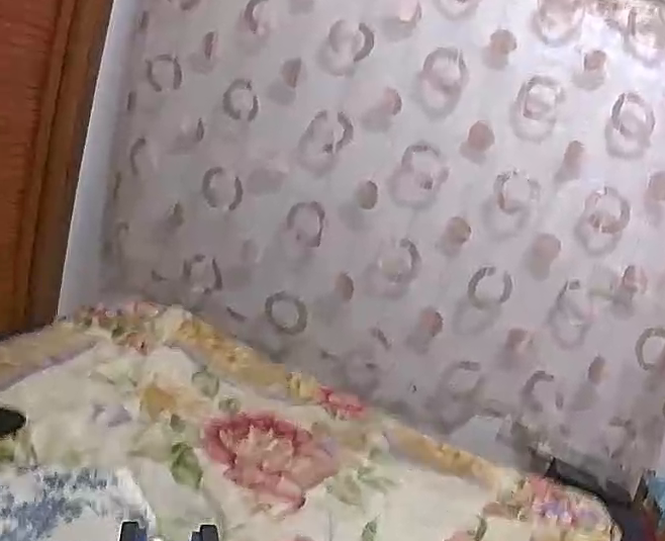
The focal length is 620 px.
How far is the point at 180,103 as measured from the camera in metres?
2.150

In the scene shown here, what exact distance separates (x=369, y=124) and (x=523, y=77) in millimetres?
544

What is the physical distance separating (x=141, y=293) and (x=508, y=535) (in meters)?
1.664

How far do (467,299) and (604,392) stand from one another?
57.1 cm

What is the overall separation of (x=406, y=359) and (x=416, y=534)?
1.109m

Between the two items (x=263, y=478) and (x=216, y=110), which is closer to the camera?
(x=263, y=478)

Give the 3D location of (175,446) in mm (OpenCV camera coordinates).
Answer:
(-273, 309, 1038)

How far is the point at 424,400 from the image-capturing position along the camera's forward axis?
6.976 ft

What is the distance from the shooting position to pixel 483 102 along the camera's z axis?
6.406 ft

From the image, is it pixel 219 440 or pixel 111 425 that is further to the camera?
pixel 219 440

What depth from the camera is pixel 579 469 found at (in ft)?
6.487

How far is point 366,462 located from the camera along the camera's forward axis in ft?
3.984

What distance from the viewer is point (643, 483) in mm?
1786

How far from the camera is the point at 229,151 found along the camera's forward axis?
7.025 feet

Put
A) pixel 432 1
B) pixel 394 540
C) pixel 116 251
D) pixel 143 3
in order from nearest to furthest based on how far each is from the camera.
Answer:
pixel 394 540 → pixel 432 1 → pixel 143 3 → pixel 116 251

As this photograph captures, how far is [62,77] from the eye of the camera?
120.0 cm

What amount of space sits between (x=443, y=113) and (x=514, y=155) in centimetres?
26.2

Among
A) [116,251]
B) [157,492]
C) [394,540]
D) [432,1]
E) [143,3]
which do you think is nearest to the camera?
[157,492]

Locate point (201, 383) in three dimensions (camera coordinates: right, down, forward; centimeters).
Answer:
(-28.0, 24.2, 129.9)

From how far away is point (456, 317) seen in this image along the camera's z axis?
81.27 inches

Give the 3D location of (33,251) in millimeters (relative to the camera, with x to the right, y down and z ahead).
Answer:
(-674, -61, 1311)

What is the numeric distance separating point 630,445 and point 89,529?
1.874 metres

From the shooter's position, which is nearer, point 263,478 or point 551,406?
point 263,478
